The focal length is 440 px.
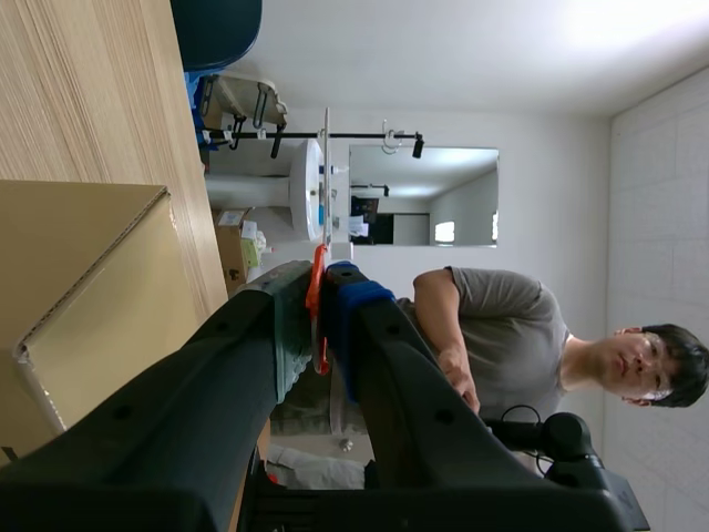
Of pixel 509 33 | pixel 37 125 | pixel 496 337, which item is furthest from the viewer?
pixel 509 33

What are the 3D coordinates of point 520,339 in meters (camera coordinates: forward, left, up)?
(0.953, -0.351, -0.168)

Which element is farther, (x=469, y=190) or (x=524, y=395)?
(x=469, y=190)

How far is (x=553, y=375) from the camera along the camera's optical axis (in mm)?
981

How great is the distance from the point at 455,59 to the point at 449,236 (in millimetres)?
1143

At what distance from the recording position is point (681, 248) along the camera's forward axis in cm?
191.0

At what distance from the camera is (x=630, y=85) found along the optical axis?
1992 millimetres

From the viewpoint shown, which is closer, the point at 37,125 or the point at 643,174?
the point at 37,125

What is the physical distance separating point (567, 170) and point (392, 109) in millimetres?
1036

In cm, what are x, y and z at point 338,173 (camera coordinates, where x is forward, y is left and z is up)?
(247.6, 12.9, 51.3)

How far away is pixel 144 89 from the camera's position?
373 millimetres

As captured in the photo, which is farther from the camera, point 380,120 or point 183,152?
point 380,120

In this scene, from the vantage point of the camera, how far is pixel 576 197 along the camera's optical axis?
7.931 feet

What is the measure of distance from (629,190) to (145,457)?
104.07 inches

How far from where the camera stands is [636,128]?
85.70 inches

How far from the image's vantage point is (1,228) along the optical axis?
14.6 cm

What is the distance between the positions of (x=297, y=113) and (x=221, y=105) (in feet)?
1.41

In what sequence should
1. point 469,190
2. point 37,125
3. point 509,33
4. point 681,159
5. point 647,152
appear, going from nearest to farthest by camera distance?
1. point 37,125
2. point 509,33
3. point 681,159
4. point 647,152
5. point 469,190

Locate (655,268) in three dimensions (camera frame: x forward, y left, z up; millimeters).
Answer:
(2072, -1423, -26)

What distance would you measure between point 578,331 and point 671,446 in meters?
0.69

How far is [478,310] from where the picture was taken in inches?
37.35

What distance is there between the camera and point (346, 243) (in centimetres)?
223.1

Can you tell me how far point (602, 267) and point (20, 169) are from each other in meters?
2.70
